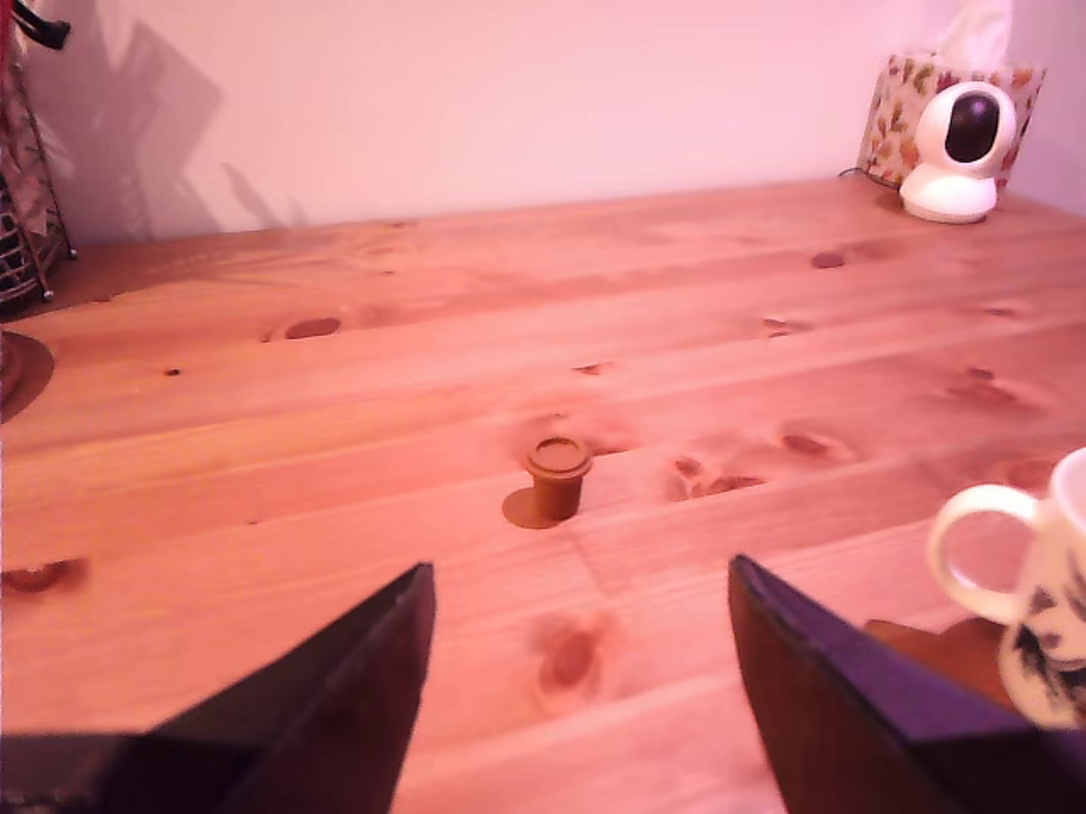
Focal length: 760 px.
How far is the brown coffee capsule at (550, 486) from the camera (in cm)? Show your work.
True size ≈ 3.9 cm
Edges: (541, 516), (566, 437)
Size in pixels = √((566 − 541)² + (516 − 437)²) = 83 px
Depth = focal length × true size / size in pixels = 760 × 3.9 / 83 = 35.7 cm
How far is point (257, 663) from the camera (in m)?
0.286
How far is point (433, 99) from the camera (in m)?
0.668
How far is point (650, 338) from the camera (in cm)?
51.1
